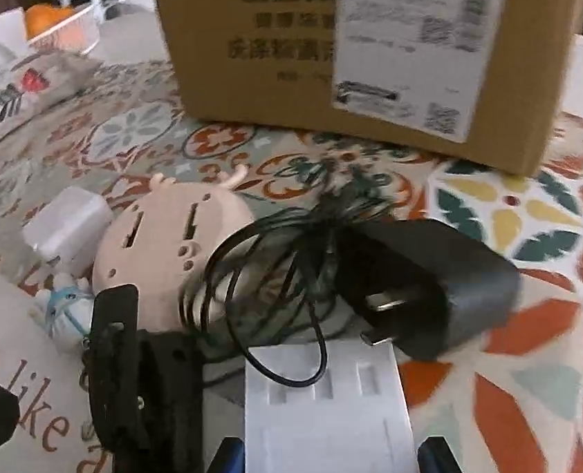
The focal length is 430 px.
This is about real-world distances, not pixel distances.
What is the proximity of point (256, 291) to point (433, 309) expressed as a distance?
63 mm

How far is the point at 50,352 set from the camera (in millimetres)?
173

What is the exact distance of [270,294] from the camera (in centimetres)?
15.1

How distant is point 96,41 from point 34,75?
0.895 ft

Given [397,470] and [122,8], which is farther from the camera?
[122,8]

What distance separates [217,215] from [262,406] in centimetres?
7.5

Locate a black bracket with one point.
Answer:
(146, 395)

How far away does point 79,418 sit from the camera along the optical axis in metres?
0.146

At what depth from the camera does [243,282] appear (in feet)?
0.480

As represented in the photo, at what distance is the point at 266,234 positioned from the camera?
147 millimetres

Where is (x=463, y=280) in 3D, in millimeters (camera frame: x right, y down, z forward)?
(50, 11, 118)

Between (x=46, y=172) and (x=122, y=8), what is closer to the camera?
(x=46, y=172)

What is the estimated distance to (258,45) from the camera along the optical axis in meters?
0.228

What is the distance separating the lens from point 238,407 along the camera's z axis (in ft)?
0.460

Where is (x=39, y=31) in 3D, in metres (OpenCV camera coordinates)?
(-0.366, -0.324, 0.493)

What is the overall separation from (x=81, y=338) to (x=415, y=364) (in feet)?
0.421

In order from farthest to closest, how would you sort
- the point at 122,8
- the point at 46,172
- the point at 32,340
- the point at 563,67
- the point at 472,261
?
the point at 122,8 → the point at 46,172 → the point at 32,340 → the point at 563,67 → the point at 472,261

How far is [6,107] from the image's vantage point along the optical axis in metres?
0.387
